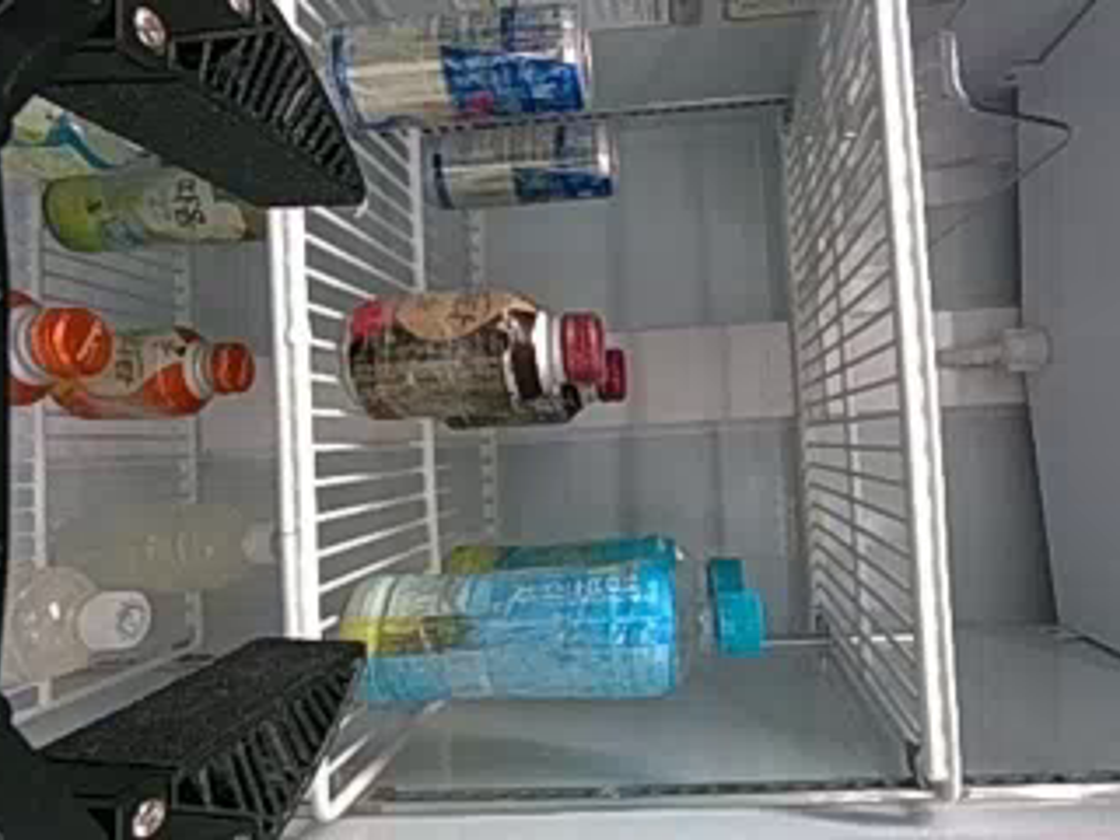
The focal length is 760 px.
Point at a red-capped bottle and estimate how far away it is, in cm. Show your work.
Pixel: (166, 372)
Edges: (148, 329), (158, 416)
Span in pixels = √((158 - 148)² + (416 - 329)²) = 88 px
Physical span ≈ 6.2 cm
Depth = focal length · physical span / span in pixels = 760 · 6.2 / 88 = 53.5 cm
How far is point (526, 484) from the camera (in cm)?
69.3
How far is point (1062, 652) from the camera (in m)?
0.56
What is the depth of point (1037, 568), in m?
0.66
